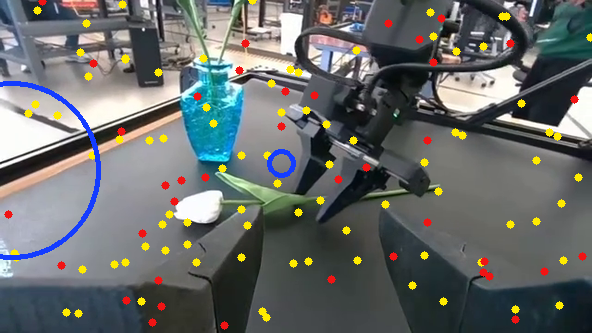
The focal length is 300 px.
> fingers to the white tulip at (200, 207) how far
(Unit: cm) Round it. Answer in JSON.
{"answer_cm": 22}
